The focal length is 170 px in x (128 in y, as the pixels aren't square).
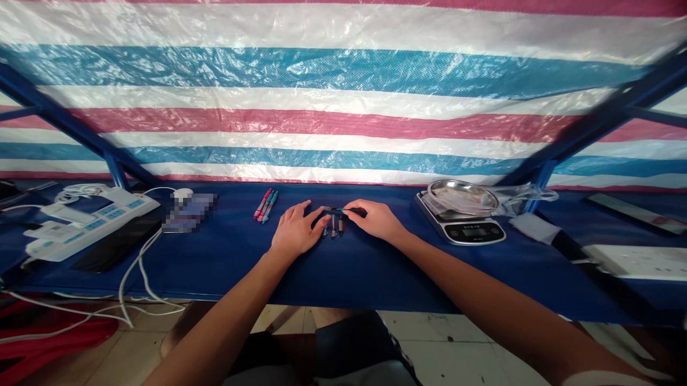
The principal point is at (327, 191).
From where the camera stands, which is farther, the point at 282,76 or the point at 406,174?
the point at 406,174

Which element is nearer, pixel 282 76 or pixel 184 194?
pixel 282 76

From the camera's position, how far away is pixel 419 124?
1.251 ft

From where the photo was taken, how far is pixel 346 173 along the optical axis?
1.765 feet

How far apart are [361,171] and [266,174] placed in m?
0.309

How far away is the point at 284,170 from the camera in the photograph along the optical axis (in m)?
0.551

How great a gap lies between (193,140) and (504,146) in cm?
81.3

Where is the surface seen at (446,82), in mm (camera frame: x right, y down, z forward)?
(225, -274, 316)

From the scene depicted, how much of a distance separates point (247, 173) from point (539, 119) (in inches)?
29.57

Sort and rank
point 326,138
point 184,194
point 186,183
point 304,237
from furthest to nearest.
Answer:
point 186,183, point 184,194, point 326,138, point 304,237

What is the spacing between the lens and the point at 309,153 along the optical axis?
49.6 cm

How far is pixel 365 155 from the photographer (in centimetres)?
49.2

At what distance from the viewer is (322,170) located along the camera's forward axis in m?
0.534

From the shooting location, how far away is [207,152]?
1.674ft

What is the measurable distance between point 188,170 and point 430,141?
755mm

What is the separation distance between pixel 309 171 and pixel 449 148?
0.398m

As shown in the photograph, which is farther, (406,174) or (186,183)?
(186,183)

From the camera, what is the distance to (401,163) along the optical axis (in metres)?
0.497

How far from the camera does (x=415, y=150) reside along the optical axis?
0.458 metres

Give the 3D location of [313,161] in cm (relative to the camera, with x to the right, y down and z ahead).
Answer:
(-4.0, -12.6, 51.7)

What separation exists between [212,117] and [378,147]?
1.446ft

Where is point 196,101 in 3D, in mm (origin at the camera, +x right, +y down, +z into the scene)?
(-304, -282, 391)

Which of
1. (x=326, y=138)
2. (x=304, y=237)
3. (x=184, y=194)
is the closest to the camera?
(x=304, y=237)
